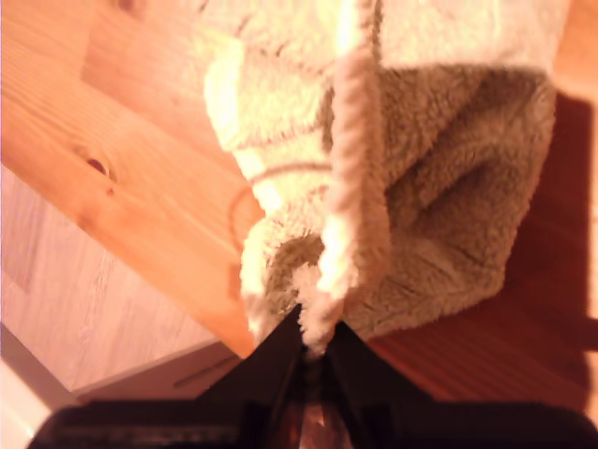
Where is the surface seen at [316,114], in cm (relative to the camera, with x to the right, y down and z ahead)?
(0.5, -4.4, 17.0)

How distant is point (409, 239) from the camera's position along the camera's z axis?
0.536 ft

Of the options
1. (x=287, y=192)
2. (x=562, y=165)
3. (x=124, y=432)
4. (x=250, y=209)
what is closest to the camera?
(x=124, y=432)

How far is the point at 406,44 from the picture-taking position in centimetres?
15.6

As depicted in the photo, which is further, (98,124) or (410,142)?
(98,124)

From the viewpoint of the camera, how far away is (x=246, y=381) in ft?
0.280

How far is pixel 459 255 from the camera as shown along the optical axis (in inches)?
6.22

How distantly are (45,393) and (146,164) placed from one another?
0.197 metres

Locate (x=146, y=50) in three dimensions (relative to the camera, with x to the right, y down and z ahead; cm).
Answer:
(-8.8, -9.6, 23.7)

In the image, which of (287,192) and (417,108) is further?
(287,192)

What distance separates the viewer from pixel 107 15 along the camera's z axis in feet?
0.813

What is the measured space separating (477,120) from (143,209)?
18.8 cm

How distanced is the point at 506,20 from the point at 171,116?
6.57 inches

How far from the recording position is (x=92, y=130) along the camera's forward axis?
0.263m

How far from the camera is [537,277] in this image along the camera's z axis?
15.7 cm

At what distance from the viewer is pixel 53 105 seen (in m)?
0.278

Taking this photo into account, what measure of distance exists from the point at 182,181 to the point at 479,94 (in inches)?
6.14
